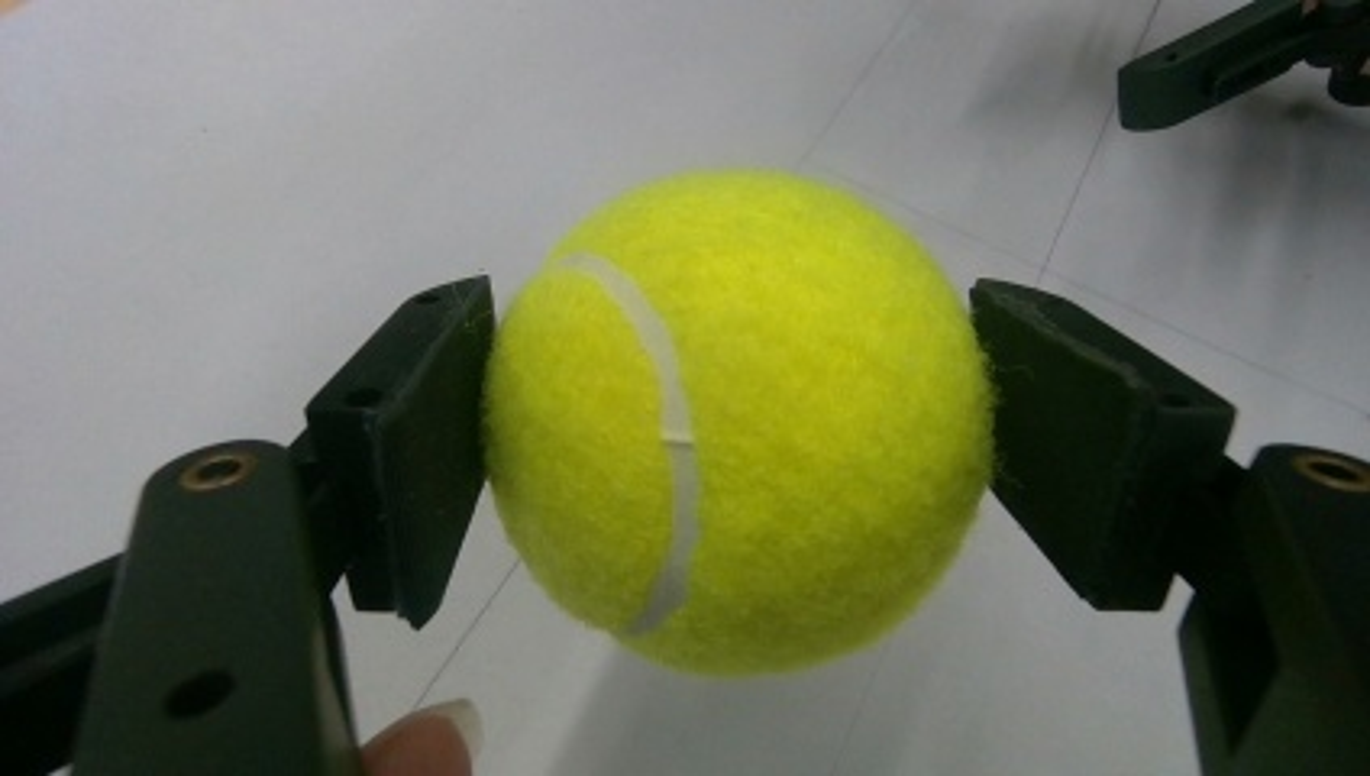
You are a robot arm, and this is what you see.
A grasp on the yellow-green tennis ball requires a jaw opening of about 6.8 centimetres.
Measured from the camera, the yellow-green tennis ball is 8.0 centimetres away.
